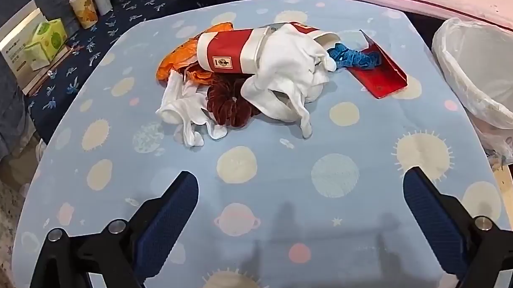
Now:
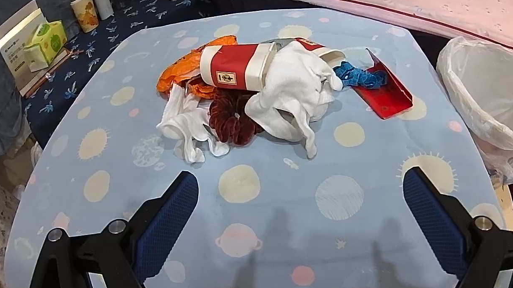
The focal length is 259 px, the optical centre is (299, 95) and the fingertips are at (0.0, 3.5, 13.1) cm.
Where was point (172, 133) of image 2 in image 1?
[171, 118]
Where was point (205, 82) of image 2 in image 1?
[203, 68]
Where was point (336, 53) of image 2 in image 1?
[331, 35]
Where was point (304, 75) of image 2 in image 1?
[298, 56]
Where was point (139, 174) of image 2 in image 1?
[140, 160]
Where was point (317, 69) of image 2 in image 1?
[310, 50]
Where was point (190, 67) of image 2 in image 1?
[188, 54]
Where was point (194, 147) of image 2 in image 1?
[193, 131]
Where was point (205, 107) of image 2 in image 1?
[203, 92]
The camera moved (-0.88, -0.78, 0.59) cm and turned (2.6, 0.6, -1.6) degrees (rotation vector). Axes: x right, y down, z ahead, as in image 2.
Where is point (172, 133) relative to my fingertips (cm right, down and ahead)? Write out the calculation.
Match in image 1: (171, 118)
Lens distortion: too large to triangulate
Estimated depth ≈ 24.7 cm
Right of the camera ≈ -13.3 cm
Down from the camera ≈ 3.9 cm
Offset = (right, down, depth) - fingertips = (-13.3, 3.9, 24.7) - (0.0, 3.5, 13.1) = (-13.3, 0.4, 11.6) cm
Would closing now pinch that exact spot? no
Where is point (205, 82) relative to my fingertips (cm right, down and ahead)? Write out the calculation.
Match in image 1: (203, 68)
Lens distortion: small
Without the rotation = (203, 68) rotated by (-2.6, -0.6, 1.6) degrees = (201, 77)
Parallax in y = 77 - 82 = -5 px, too small to triangulate
Estimated depth ≈ 31.0 cm
Right of the camera ≈ -11.7 cm
Down from the camera ≈ -1.7 cm
Offset = (right, down, depth) - fingertips = (-11.7, -1.7, 31.0) - (0.0, 3.5, 13.1) = (-11.7, -5.2, 17.9) cm
Would closing now pinch that exact spot? no
